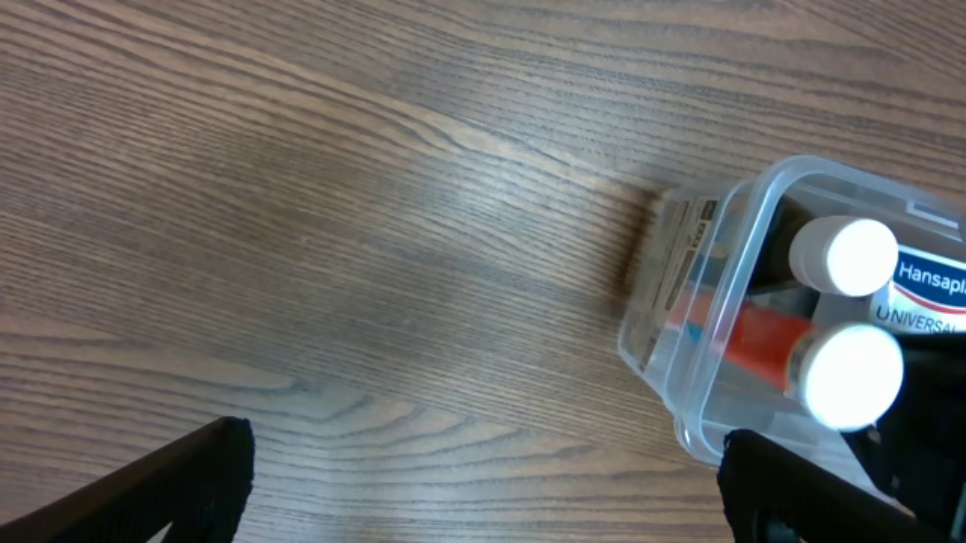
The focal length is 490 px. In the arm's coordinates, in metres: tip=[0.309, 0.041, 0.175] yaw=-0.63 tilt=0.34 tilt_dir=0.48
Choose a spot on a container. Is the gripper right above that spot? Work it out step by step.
Container: at (702, 248)
Spot straight below the gripper: (432, 284)
Gap right in the image: about 0.116 m
Gap up in the image: about 0.026 m
Image right, in the arm's axes = (cos(yaw), sin(yaw)) = (cos(-0.63), sin(-0.63)) = (0.808, -0.589)
Image up, in the arm's axes = (-sin(yaw), cos(yaw)) = (0.589, 0.808)
Move = gap right * image right + gap up * image up = 0.116 * (0.808, -0.589) + 0.026 * (0.589, 0.808) = (0.109, -0.047) m
New position = tip + move = (0.309, 0.041) + (0.109, -0.047) = (0.418, -0.006) m
Distance to move = sqrt(0.109^2 + (-0.047)^2) = 0.119 m
Lined up (within 0.02 m)? 0.119 >= 0.02, so no
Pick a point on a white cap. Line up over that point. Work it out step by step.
White cap: at (842, 255)
Spot straight below the gripper: (432, 284)
Gap right in the image: about 0.143 m
Gap up in the image: about 0.028 m
Image right, in the arm's axes = (cos(yaw), sin(yaw)) = (cos(-0.63), sin(-0.63)) = (0.808, -0.589)
Image up, in the arm's axes = (-sin(yaw), cos(yaw)) = (0.589, 0.808)
Move = gap right * image right + gap up * image up = 0.143 * (0.808, -0.589) + 0.028 * (0.589, 0.808) = (0.132, -0.062) m
New position = tip + move = (0.309, 0.041) + (0.132, -0.062) = (0.441, -0.021) m
Distance to move = sqrt(0.132^2 + (-0.062)^2) = 0.146 m
Lined up before moving (within 0.02 m)? 0.146 >= 0.02, so no
